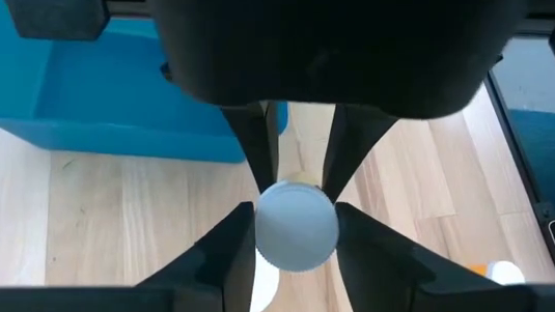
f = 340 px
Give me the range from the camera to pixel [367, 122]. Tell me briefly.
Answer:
Close to 11.4 cm.
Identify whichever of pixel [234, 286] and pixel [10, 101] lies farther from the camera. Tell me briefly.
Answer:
Pixel [10, 101] is the farther one.
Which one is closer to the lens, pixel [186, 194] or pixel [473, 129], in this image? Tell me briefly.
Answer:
Pixel [186, 194] is closer to the camera.
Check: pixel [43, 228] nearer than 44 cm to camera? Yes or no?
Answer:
Yes
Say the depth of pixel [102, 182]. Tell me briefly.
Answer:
23.5 cm.
